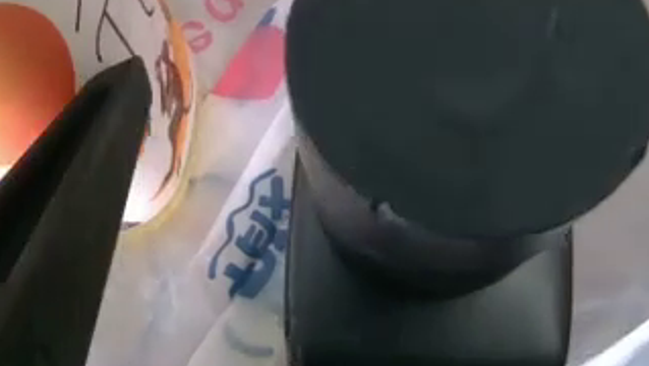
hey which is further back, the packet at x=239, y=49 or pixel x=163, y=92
the packet at x=239, y=49

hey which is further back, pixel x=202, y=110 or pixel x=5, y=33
pixel x=202, y=110

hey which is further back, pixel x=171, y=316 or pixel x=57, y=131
pixel x=171, y=316

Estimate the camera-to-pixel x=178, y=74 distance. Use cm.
16.1 centimeters

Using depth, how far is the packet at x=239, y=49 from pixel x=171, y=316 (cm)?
7.8 centimeters

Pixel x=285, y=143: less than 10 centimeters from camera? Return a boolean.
false

